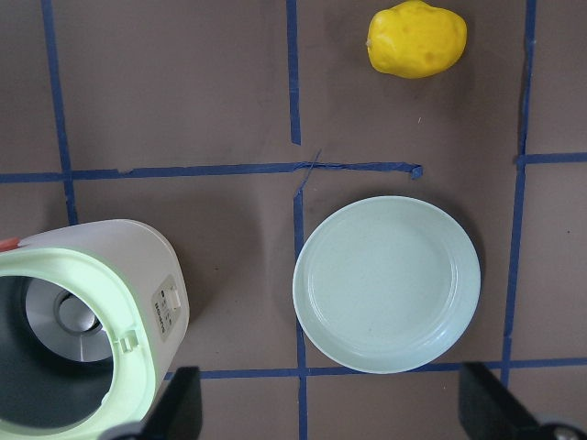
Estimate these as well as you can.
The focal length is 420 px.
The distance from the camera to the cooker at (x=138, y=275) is 13.2 inches.
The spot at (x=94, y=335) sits 16.5 inches from the camera.
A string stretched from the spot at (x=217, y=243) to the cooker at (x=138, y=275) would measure 5.3 inches.
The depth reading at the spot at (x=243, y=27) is 16.6 inches.
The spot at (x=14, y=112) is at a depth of 17.2 inches.
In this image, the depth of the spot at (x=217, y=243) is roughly 18.3 inches.
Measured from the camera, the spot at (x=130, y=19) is 16.5 inches away.
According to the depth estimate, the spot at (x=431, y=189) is 17.8 inches from the camera.
